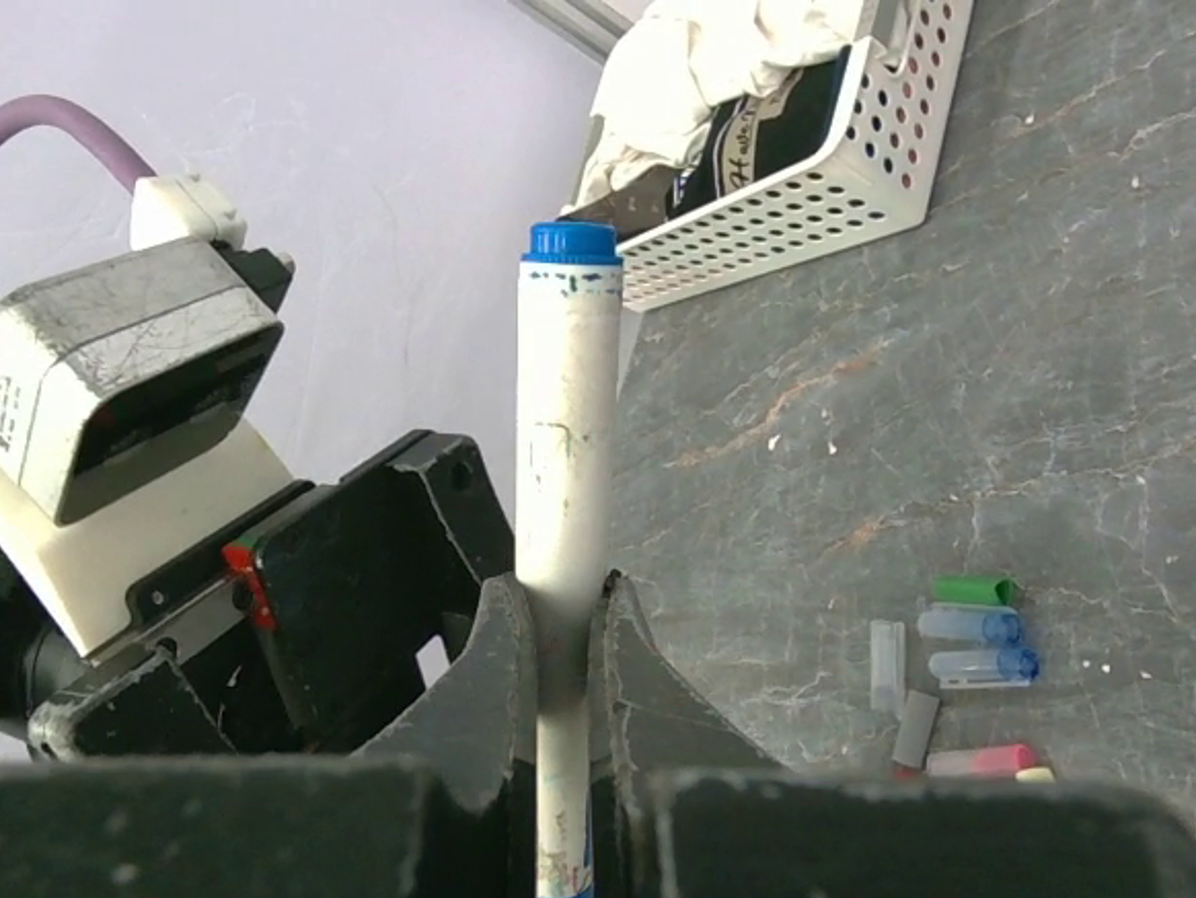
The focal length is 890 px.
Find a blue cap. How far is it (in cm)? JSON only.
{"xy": [562, 241], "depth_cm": 12.3}
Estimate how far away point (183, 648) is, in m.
0.171
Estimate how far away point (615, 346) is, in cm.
12.8
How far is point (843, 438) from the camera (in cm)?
46.8
